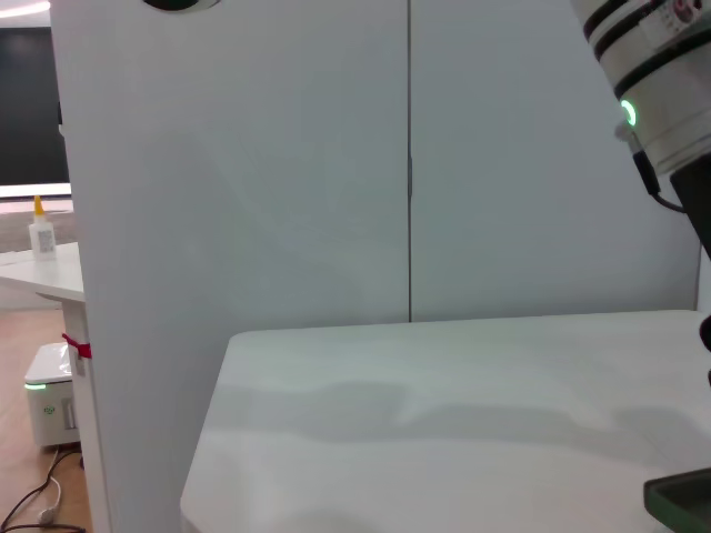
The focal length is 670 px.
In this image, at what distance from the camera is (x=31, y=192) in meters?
3.779

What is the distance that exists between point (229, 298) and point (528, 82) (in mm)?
427

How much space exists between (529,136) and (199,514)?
56.4cm

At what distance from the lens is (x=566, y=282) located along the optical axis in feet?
2.787

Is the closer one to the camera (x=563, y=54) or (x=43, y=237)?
(x=563, y=54)

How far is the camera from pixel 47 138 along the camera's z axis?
3719 mm

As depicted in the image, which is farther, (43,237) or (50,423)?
(50,423)

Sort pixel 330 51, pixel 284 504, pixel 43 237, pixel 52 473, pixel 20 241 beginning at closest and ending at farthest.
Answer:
pixel 284 504, pixel 330 51, pixel 43 237, pixel 52 473, pixel 20 241

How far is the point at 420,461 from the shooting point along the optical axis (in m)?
0.490

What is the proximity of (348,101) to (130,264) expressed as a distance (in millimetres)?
309

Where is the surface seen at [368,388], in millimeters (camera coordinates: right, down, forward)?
(5, 110, 620)

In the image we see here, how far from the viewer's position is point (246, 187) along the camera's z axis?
765 mm

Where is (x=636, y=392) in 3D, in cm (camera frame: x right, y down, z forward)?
(24.7, 11.2, 61.5)

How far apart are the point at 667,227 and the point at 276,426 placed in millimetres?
571

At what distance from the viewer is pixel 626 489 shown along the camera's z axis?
45.6 cm

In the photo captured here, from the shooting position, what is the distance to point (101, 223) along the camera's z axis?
756 millimetres

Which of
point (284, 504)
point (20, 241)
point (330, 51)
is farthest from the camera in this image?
point (20, 241)

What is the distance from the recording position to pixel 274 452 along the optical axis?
1.645 ft

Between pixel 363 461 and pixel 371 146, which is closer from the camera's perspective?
pixel 363 461

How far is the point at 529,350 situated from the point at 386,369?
0.545ft

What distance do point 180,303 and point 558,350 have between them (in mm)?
430

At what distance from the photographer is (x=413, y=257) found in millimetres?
812

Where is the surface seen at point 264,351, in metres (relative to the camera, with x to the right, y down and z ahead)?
(-0.104, 0.088, 0.717)
